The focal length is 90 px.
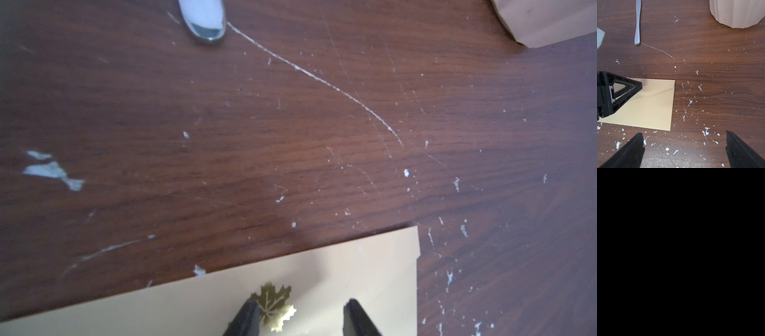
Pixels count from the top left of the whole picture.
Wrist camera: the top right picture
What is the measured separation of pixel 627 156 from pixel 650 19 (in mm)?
387

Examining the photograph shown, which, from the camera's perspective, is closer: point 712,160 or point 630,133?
point 712,160

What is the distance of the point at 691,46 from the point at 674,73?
9.9 centimetres

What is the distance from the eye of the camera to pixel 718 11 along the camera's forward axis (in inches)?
9.68

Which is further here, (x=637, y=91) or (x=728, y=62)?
(x=728, y=62)

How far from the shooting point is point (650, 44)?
1.019ft

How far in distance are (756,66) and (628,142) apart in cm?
31.6

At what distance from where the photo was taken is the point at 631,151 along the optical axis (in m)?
0.077

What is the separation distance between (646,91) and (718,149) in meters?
0.217

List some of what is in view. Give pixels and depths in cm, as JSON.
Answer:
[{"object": "silver table knife", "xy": [638, 28], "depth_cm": 32.4}]

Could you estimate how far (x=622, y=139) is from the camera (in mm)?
226

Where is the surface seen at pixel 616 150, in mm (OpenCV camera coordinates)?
(-153, 148, 220)

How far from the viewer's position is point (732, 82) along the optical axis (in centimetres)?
24.9

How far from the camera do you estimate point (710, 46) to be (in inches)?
11.23

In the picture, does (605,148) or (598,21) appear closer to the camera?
(605,148)

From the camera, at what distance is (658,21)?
0.334 m

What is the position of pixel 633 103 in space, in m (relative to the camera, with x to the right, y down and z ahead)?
(-0.129, 0.050, 0.251)

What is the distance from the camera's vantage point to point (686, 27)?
0.314 m
